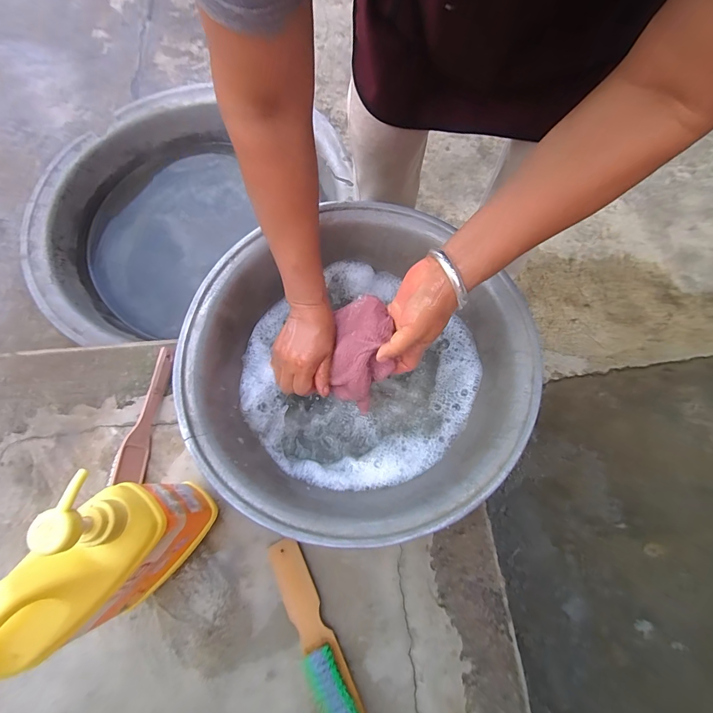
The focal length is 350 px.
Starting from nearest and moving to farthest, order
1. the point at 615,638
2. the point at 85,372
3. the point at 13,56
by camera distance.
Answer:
1. the point at 85,372
2. the point at 615,638
3. the point at 13,56

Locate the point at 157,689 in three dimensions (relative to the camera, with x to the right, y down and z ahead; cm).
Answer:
(-23.2, 38.8, 40.3)

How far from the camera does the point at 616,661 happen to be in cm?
72.1

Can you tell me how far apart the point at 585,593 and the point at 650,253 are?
36.30 inches

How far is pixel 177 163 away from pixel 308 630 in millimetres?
1175

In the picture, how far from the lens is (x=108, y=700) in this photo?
39.8 centimetres

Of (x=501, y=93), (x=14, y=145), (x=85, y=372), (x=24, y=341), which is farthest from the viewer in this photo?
(x=14, y=145)

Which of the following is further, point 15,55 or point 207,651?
point 15,55

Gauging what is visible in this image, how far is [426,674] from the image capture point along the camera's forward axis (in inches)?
15.98

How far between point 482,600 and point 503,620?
3.2 centimetres

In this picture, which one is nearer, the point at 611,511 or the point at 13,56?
the point at 611,511

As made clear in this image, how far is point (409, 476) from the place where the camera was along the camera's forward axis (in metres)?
0.434

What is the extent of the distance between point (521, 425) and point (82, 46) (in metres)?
2.062

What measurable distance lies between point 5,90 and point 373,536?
1.990 metres

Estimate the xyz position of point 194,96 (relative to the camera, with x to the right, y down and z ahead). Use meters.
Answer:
(-0.444, -0.711, 0.947)

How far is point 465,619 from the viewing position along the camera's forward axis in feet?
1.411

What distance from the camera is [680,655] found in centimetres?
69.2

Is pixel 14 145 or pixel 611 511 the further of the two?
pixel 14 145

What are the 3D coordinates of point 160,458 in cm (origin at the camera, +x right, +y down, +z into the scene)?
(-27.6, 14.3, 48.6)

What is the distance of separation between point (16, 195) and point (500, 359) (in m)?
1.537

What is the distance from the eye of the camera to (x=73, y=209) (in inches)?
34.54

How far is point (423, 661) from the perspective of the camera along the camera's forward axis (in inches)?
16.18

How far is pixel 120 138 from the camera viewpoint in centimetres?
92.9
